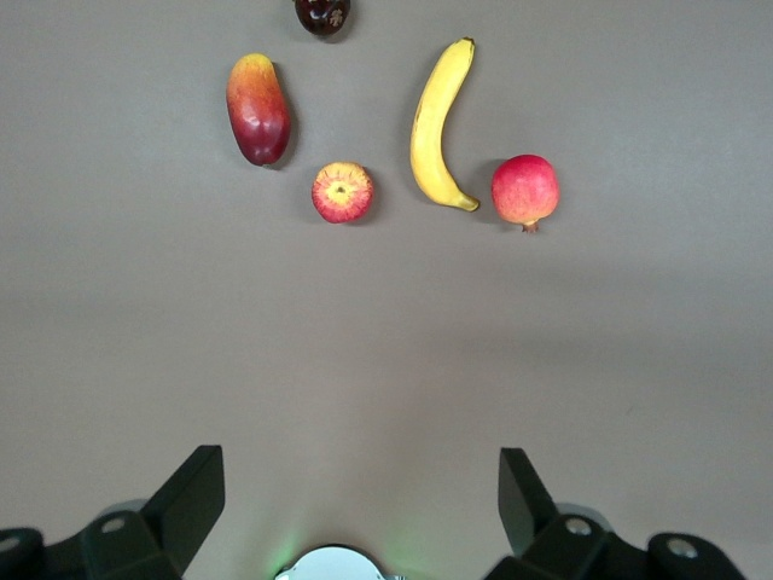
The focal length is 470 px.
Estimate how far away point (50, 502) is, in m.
0.697
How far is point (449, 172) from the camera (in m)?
0.577
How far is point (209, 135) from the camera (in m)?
0.578
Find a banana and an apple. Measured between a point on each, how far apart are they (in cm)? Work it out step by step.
Banana: pixel (435, 122), depth ≈ 52.7 cm
Apple: pixel (342, 191), depth ≈ 52.3 cm
Gap across the image ≈ 13.1 cm
Depth gap = 52.7 - 52.3 = 0.4 cm
Distance = √(gap across the image² + depth gap²) = √(13.1² + 0.4²) = 13.1 cm
